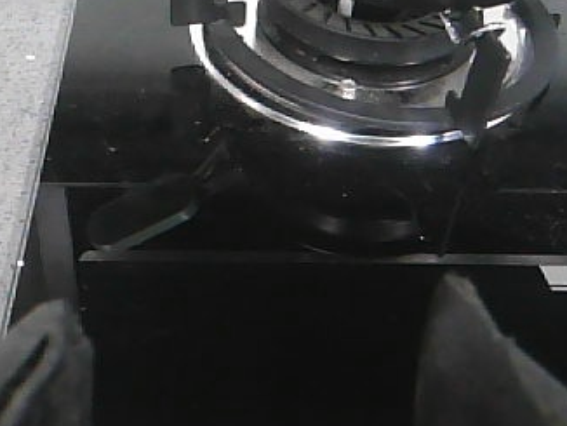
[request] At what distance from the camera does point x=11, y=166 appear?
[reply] It's roughly 0.355 meters from the lens.
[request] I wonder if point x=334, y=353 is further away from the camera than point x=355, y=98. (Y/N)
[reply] N
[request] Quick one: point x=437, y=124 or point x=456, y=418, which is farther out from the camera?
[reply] Point x=437, y=124 sits farther back.
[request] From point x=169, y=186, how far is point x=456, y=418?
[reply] My estimate is 0.256 meters.
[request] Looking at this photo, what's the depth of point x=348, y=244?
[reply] 0.336 meters, roughly.
